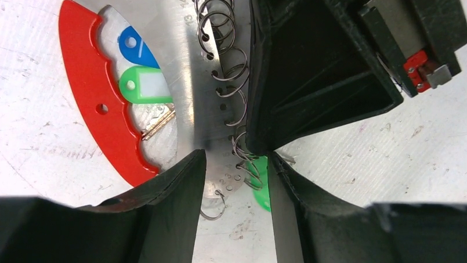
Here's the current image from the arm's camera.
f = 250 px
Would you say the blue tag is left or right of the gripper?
Left.

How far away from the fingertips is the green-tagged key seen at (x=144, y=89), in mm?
Approx. 68 mm.

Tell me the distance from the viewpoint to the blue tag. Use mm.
Approx. 142 mm.

